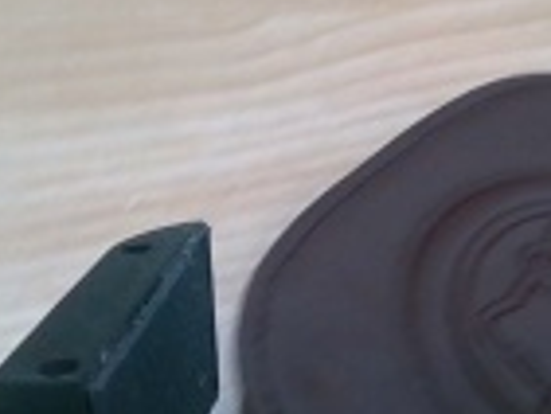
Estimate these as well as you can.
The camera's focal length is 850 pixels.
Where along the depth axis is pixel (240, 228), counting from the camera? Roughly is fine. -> I'd say 0.17 m.
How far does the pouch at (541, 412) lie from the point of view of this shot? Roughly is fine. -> It's roughly 0.12 m from the lens.
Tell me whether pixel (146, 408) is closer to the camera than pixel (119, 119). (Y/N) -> Y
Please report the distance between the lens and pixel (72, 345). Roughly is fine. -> I'd say 0.07 m.
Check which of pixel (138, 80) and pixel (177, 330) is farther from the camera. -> Pixel (138, 80) is deeper.
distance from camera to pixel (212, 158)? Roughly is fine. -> Roughly 0.18 m from the viewpoint.
